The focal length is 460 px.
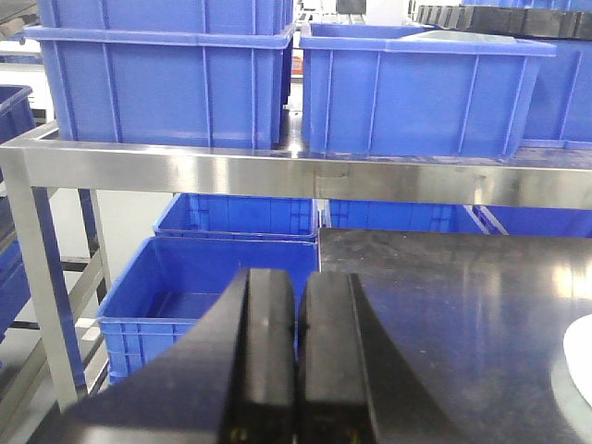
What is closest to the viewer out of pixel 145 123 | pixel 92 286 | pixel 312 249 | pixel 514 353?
pixel 514 353

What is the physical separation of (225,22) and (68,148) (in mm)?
276

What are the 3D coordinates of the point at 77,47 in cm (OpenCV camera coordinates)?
(-28.2, -20.7, 62.2)

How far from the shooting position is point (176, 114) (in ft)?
2.161

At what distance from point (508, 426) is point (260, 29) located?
522 millimetres

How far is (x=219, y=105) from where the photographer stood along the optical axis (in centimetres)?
65.3

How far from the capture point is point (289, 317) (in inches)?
4.02

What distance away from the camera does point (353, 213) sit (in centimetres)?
141.5

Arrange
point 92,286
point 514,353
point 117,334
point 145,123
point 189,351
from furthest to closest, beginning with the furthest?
point 92,286 > point 117,334 > point 145,123 > point 514,353 > point 189,351

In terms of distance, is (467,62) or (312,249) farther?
(312,249)

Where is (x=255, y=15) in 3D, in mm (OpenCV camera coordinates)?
(-40, -244, 603)

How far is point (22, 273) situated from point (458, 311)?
1.227 m

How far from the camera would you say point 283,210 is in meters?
1.442

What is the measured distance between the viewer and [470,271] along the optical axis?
0.567 meters

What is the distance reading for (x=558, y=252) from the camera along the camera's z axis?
61.7 centimetres

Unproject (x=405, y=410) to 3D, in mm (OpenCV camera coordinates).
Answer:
(18, 31, 69)

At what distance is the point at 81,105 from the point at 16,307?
0.891 m

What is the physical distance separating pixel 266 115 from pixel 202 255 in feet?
1.885

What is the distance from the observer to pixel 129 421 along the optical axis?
0.188 ft

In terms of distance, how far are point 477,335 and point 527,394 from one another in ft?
0.246

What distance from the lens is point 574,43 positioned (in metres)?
0.712

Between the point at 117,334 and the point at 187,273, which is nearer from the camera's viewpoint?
the point at 117,334

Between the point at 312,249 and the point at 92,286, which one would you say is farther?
the point at 92,286
